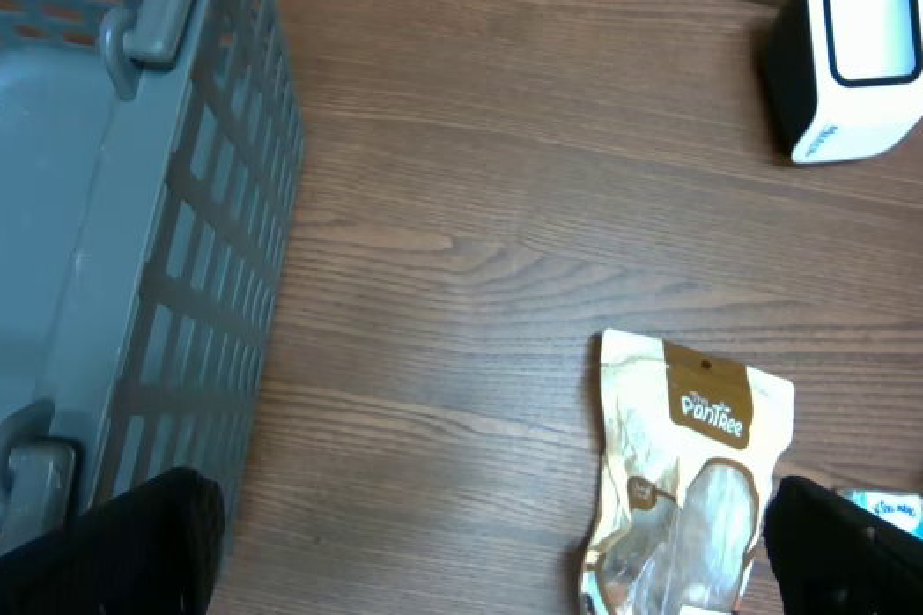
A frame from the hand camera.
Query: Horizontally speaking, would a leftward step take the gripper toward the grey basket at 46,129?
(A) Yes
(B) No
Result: (A) Yes
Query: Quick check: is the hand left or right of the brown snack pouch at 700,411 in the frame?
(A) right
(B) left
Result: (B) left
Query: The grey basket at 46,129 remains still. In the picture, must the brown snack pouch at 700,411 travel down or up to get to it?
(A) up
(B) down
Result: (A) up
